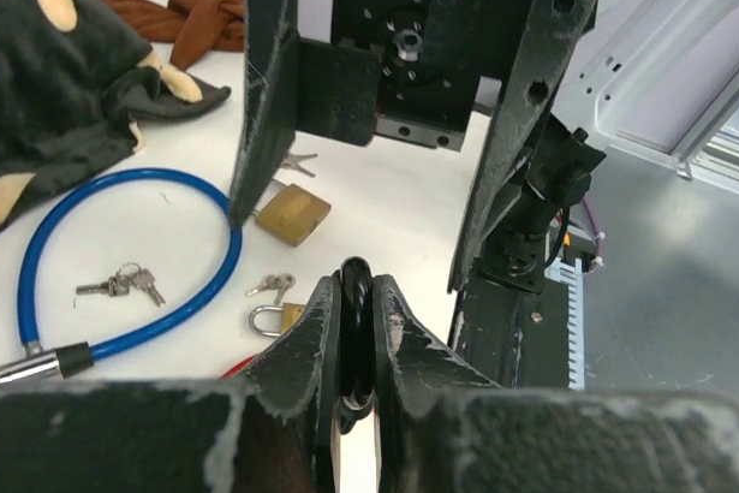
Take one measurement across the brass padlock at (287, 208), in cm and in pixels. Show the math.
True size ≈ 5.4 cm
Opposite edges: (275, 195), (311, 232)
Size in pixels = √((311 − 275)² + (232 − 195)²) = 52 px
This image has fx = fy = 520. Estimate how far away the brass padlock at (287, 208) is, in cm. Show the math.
Distance = focal length × true size ÷ size in pixels = 520 × 5.4 ÷ 52 = 54.0 cm
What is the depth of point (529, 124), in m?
0.200
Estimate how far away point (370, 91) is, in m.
0.244
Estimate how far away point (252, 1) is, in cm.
20.9
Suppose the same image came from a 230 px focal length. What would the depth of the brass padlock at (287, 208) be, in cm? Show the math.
Distance = focal length × true size ÷ size in pixels = 230 × 5.4 ÷ 52 = 23.9 cm
